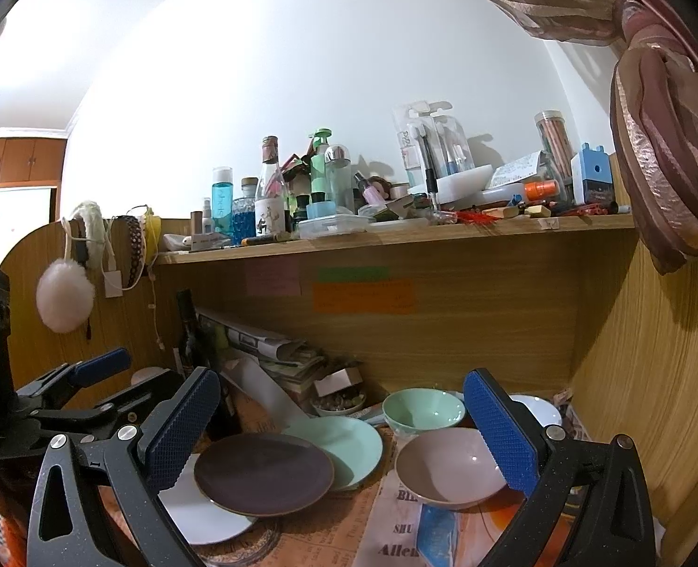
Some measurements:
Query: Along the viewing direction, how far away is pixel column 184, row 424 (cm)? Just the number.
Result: 7.2
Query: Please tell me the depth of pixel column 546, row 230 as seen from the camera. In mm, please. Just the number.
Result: 245
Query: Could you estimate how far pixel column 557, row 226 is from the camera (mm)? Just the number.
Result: 238
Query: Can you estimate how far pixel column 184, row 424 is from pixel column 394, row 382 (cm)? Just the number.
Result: 53.7
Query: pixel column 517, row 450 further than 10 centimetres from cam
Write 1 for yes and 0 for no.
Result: 0
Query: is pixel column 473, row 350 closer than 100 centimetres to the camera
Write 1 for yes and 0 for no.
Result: 1
